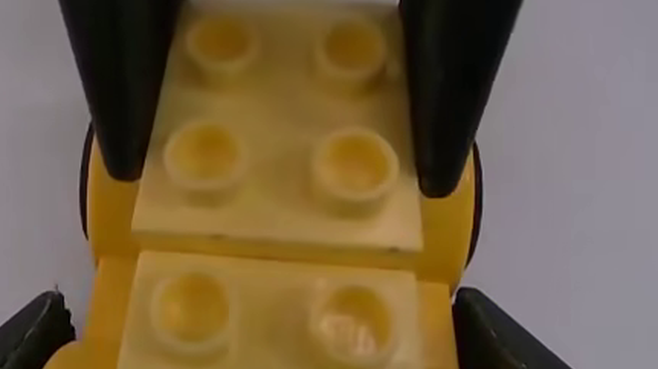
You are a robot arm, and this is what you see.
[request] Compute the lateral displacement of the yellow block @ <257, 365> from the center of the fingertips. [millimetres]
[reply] right by 1
